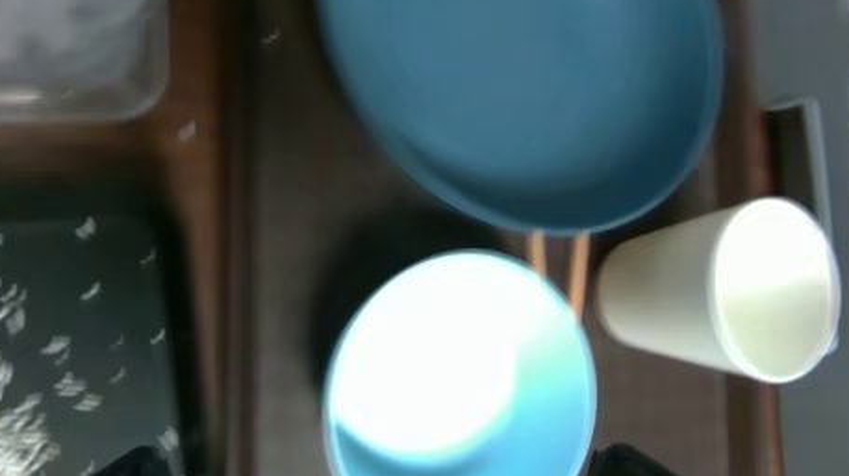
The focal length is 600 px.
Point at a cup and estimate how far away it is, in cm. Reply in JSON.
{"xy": [716, 317], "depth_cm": 23.9}
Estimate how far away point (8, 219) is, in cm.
22.5
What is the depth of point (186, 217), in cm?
24.9
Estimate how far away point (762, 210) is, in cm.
25.2
